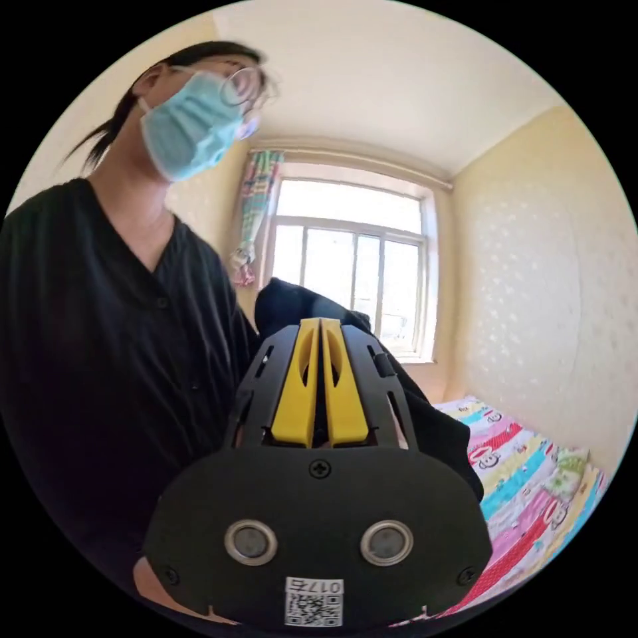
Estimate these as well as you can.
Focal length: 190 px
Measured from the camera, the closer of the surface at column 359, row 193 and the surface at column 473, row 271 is the surface at column 473, row 271.
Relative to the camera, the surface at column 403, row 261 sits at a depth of 6.3 feet.
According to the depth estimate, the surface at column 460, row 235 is 5.2 feet from the camera.
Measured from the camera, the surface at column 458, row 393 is 5.0 feet away.
